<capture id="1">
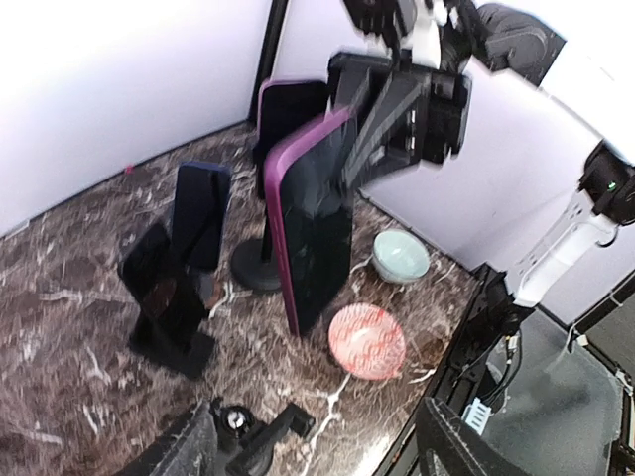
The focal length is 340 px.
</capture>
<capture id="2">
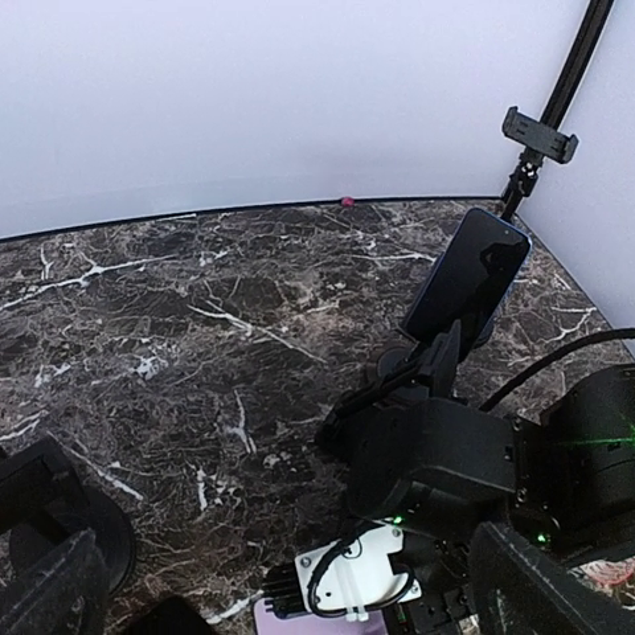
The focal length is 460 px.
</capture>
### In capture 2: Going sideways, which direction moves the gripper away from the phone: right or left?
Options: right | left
left

